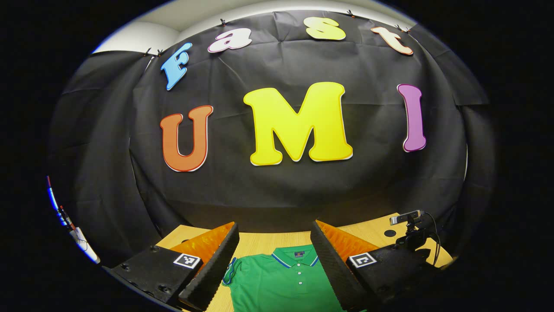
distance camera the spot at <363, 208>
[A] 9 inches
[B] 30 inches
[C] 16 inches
C
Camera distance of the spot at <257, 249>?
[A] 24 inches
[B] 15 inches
B
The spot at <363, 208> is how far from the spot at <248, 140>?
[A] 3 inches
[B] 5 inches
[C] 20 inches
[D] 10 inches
C
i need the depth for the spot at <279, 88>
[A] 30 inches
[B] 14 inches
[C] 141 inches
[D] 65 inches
B
